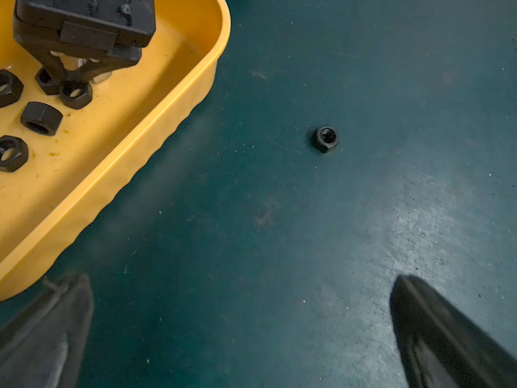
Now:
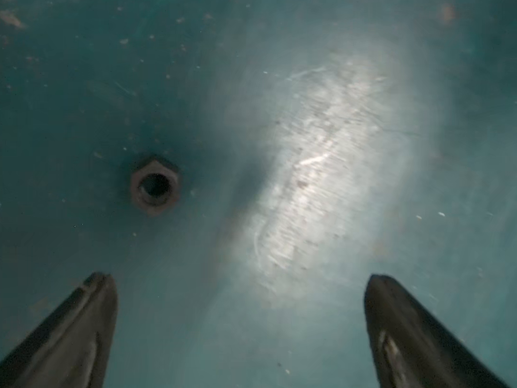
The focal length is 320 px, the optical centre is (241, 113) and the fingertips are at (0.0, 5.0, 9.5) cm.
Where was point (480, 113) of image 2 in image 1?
[487, 122]
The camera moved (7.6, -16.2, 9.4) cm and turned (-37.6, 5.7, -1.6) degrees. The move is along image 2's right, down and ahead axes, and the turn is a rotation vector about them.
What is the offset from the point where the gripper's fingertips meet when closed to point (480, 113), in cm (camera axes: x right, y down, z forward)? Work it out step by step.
Match in image 1: (487, 122)
Lens distortion: small
With the camera's turn undone = (487, 122) rotated by (37.6, -5.7, 1.6) degrees = (487, -102)
Disparity in y = -102 − 113 = -215 px
Pixels from centre = -102 − 113 = -215 px
Depth = (focal length × move down − pixels from centre × move ahead) / disparity = (320 × (-16.2) − (-215) × 9.4) / (-215) = (-5184 − (-2021)) / (-215) = -3163 / (-215) = 14.7 cm
Right of the camera = (x − centre x) × depth / focal length = (480 − 241) × 14.7 / 320 = 11.0 cm
Down from the camera = (y − centre y) × depth / focal length = (113 − 113) × 14.7 / 320 = 0.0 cm
Offset = (right, down, depth) − fingertips = (11.0, 0.0, 14.7) − (0.0, 5.0, 9.5) = (11.0, -5.0, 5.2) cm
Would closing now pinch that exact spot? no
